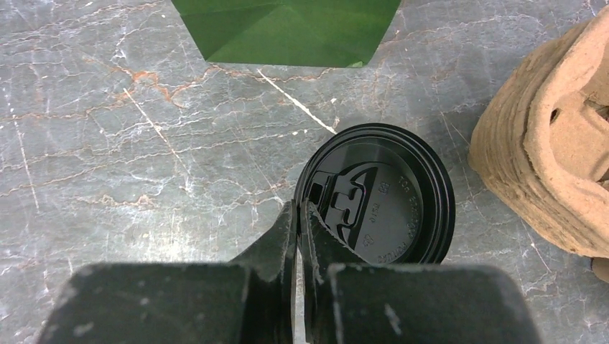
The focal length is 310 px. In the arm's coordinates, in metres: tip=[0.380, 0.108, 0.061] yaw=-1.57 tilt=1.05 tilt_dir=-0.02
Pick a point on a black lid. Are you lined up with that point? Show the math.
Black lid: pixel (402, 236)
Going straight down, the gripper lands at: (296, 211)
Gap right in the picture ~ 0.063 m
Gap up in the picture ~ -0.015 m
Picture right, in the arm's axes = (cos(yaw), sin(yaw)) = (cos(-1.57), sin(-1.57)) = (0.001, -1.000)
Picture up, in the arm's axes = (-sin(yaw), cos(yaw)) = (1.000, 0.001)
Move = gap right * picture right + gap up * picture up = 0.063 * (0.001, -1.000) + (-0.015) * (1.000, 0.001) = (-0.015, -0.063) m
Goal = tip + move = (0.380, 0.108) + (-0.015, -0.063) = (0.365, 0.045) m
Distance to move = sqrt((-0.015)**2 + (-0.063)**2) = 0.065 m
Lined up (within 0.02 m)? 0.065 >= 0.02, so no
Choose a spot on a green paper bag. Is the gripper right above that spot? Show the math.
Green paper bag: pixel (287, 29)
Going straight down, the gripper lands at: (296, 211)
Gap right in the picture ~ -0.007 m
Gap up in the picture ~ 0.100 m
Picture right, in the arm's axes = (cos(yaw), sin(yaw)) = (cos(-1.57), sin(-1.57)) = (0.001, -1.000)
Picture up, in the arm's axes = (-sin(yaw), cos(yaw)) = (1.000, 0.001)
Move = gap right * picture right + gap up * picture up = -0.007 * (0.001, -1.000) + 0.100 * (1.000, 0.001) = (0.100, 0.007) m
Goal = tip + move = (0.380, 0.108) + (0.100, 0.007) = (0.480, 0.115) m
Distance to move = sqrt(0.100**2 + 0.007**2) = 0.100 m
Lined up (within 0.02 m)? 0.100 >= 0.02, so no
